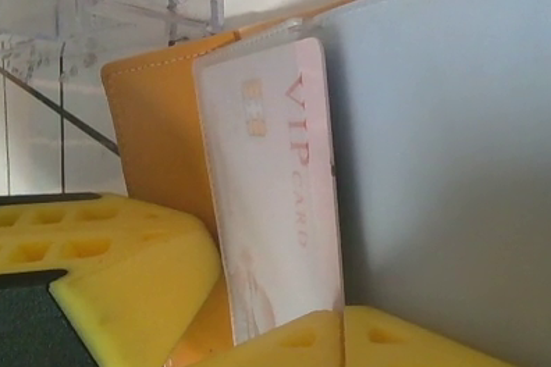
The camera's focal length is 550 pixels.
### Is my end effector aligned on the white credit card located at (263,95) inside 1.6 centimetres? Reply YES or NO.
NO

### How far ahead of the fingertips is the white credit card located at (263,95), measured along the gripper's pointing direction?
25 millimetres in the pointing direction.

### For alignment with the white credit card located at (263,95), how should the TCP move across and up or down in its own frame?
You'd move 15 millimetres to the left and 34 millimetres up.

